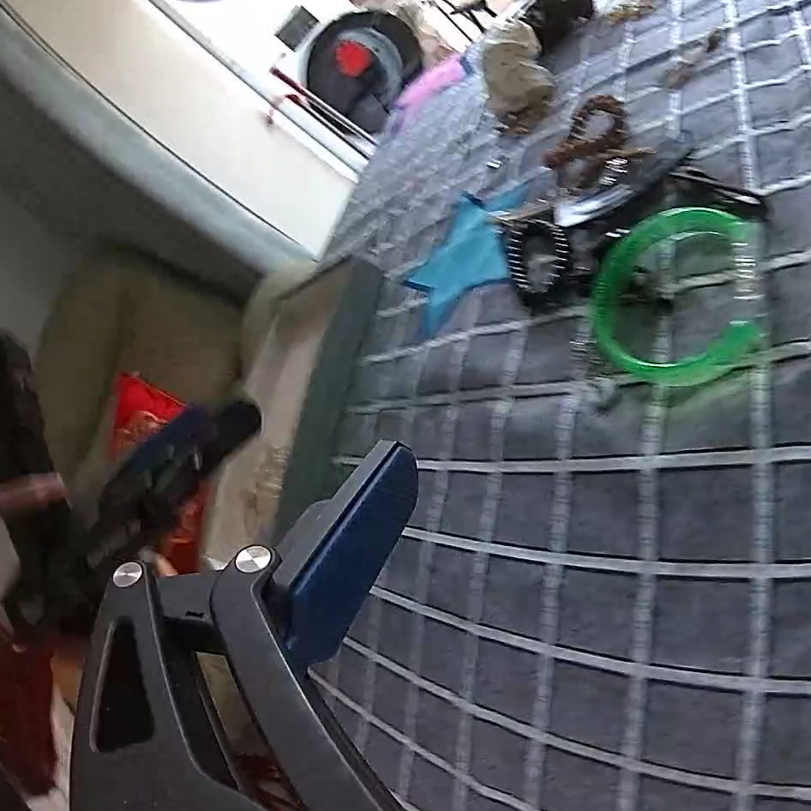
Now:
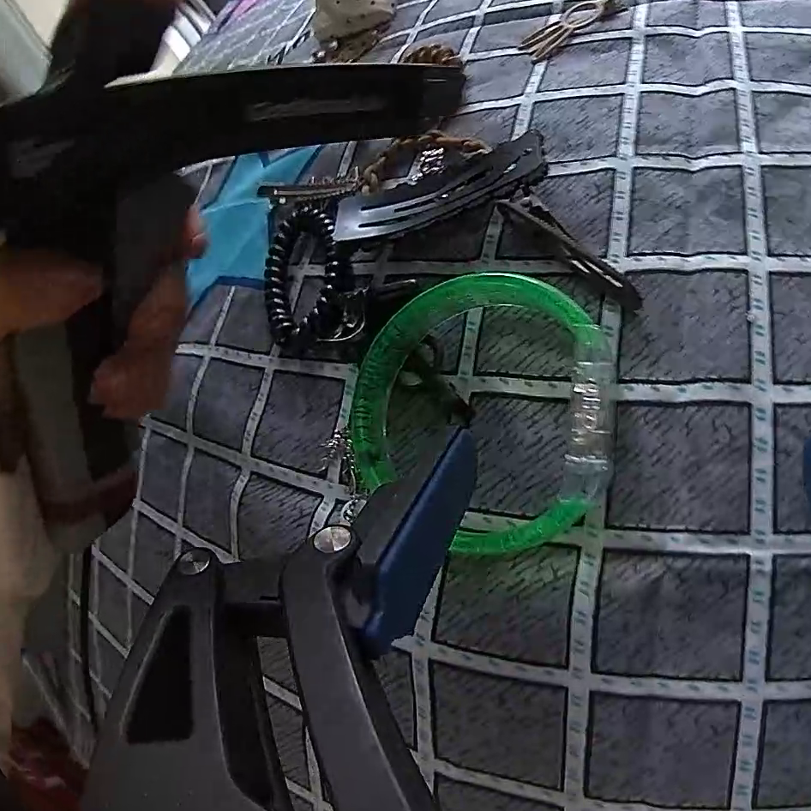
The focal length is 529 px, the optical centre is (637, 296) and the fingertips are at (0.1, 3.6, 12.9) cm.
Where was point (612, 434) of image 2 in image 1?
[767, 291]
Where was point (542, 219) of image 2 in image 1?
[701, 177]
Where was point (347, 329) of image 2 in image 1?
[582, 273]
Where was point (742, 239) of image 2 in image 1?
out of view
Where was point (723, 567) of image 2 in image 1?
out of view
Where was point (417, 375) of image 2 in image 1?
[633, 293]
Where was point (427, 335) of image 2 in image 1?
[637, 266]
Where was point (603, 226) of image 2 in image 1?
[740, 175]
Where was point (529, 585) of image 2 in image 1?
[723, 396]
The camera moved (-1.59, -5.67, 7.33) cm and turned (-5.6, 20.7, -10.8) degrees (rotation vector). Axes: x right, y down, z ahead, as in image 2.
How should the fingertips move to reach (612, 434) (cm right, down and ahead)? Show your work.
In image 1: (767, 291)
Lens distortion: small
Corrected for the turn = (767, 291) rotated by (5.6, -20.7, 10.8) degrees = (578, 246)
Shift in y = 246 − 434 = -188 px
Pixels from centre = 246 − 296 = -50 px
Depth = (focal length × move down − pixels from centre × move ahead) ÷ shift = (529 × (-5.67) − (-50) × 7.33) ÷ (-188) = (-2999.43 − (-366.5)) ÷ (-188) = -2632.93 ÷ (-188) = 14.0 cm
Right of the camera = (x − centre x) × depth ÷ focal length = (612 − 637) × 14.0 ÷ 529 = -0.7 cm
Down from the camera = (y − centre y) × depth ÷ focal length = (434 − 296) × 14.0 ÷ 529 = 3.7 cm
From the fingertips = (right, down, depth) − fingertips = (-0.7, 3.7, 14.0) − (0.1, 3.6, 12.9) = (-0.8, 0.1, 1.1) cm
Would closing now pinch that exact spot? maybe
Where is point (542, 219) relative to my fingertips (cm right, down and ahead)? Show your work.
In image 1: (701, 177)
Lens distortion: small
Corrected for the turn = (701, 177) rotated by (5.6, -20.7, 10.8) degrees = (535, 115)
Shift in y = 115 − 219 = -104 px
Pixels from centre = 115 − 296 = -181 px
Depth = (focal length × move down − pixels from centre × move ahead) ÷ shift = (529 × (-5.67) − (-181) × 7.33) ÷ (-104) = (-2999.43 − (-1326.73)) ÷ (-104) = -1672.7 ÷ (-104) = 16.1 cm
Right of the camera = (x − centre x) × depth ÷ focal length = (542 − 637) × 16.1 ÷ 529 = -2.9 cm
Down from the camera = (y − centre y) × depth ÷ focal length = (219 − 296) × 16.1 ÷ 529 = -2.3 cm
From the fingertips = (right, down, depth) − fingertips = (-2.9, -2.3, 16.1) − (0.1, 3.6, 12.9) = (-3.0, -5.9, 3.2) cm
Would closing now pinch that exact spot? no
